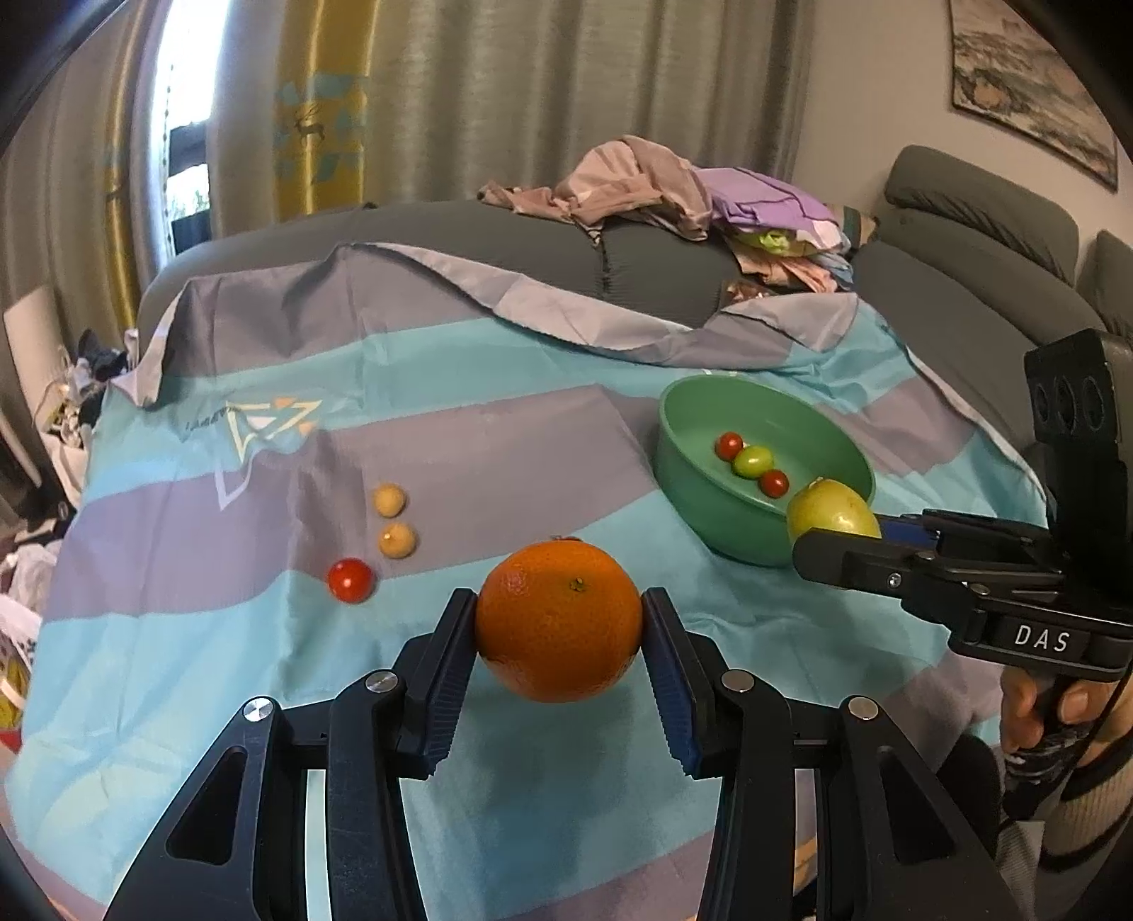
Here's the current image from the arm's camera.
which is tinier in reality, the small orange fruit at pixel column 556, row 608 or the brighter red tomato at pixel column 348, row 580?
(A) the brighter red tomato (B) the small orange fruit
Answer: (A) the brighter red tomato
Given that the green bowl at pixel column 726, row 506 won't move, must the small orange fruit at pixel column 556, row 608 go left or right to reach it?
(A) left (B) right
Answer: (B) right
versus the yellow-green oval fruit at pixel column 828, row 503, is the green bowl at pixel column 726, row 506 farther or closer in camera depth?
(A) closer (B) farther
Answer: (B) farther
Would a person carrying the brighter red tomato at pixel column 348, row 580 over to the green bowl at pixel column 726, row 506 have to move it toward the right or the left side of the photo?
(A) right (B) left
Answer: (A) right
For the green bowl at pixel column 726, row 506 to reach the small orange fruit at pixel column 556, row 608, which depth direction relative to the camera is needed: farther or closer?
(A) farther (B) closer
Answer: (B) closer
